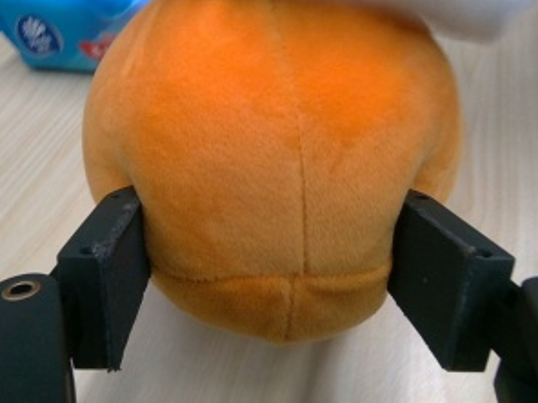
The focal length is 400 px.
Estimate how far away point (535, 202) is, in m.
0.178
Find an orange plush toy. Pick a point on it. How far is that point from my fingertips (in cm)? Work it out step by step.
Where the fingertips would meet: pixel (262, 211), depth ≈ 11.4 cm
Orange plush toy: pixel (273, 118), depth ≈ 7.7 cm
Forward = object depth − fingertip depth = 7.7 − 11.4 = -3.7 cm
Right of the fingertips ≈ -0.1 cm
Down from the fingertips ≈ -2.0 cm
Total distance = √(forward² + right² + down²) = √((-3.7)² + (-0.1)² + (-2.0)²) = 4.2 cm
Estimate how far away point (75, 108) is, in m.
0.258
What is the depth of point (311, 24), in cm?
8.2
